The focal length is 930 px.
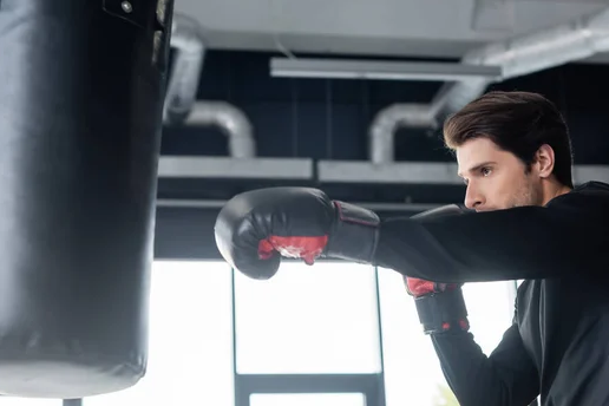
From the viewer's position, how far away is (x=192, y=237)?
5274mm

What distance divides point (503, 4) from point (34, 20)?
12.4 feet

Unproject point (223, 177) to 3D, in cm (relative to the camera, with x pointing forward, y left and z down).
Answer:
(490, 43, -13)

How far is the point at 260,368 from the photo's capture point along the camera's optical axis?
5092 millimetres

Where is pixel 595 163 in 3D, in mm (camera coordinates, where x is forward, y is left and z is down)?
(5688, -1767, -240)

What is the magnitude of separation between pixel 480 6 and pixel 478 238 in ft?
13.0

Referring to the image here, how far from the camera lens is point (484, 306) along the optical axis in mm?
5538

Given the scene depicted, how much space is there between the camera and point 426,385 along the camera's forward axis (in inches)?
208

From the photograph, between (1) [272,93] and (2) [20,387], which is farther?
(1) [272,93]

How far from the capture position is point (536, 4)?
4985 mm

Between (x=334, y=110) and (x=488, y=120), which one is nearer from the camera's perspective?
(x=488, y=120)

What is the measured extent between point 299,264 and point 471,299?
107 centimetres

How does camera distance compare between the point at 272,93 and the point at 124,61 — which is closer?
the point at 124,61

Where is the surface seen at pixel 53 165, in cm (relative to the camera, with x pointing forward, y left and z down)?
(150, 41, -6)

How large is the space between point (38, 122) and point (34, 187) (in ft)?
0.38

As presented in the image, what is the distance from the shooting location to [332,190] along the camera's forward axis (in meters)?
5.34

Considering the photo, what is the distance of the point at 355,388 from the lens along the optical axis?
517cm

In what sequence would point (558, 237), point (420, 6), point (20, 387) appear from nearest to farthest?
point (558, 237) < point (20, 387) < point (420, 6)

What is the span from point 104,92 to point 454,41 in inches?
147

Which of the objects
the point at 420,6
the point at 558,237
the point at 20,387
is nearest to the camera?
the point at 558,237

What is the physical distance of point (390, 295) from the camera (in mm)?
5366

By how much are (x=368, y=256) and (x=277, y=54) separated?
4285 mm

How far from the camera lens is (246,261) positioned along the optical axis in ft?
4.20
